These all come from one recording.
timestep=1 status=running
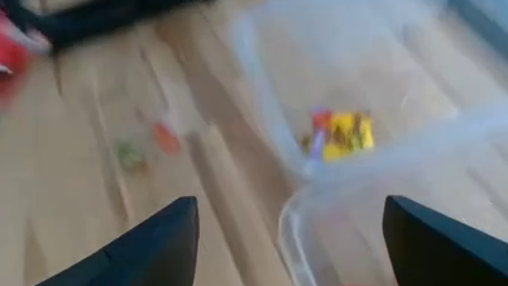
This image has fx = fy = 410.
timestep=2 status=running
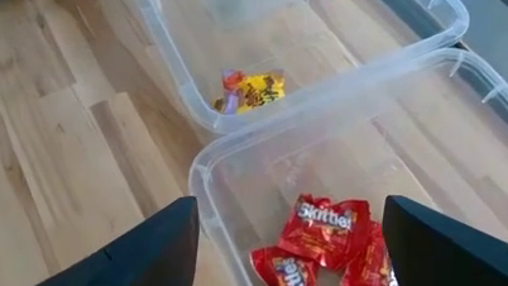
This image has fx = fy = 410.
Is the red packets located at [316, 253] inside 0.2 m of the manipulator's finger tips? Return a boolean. false
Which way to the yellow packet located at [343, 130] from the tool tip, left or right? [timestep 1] right
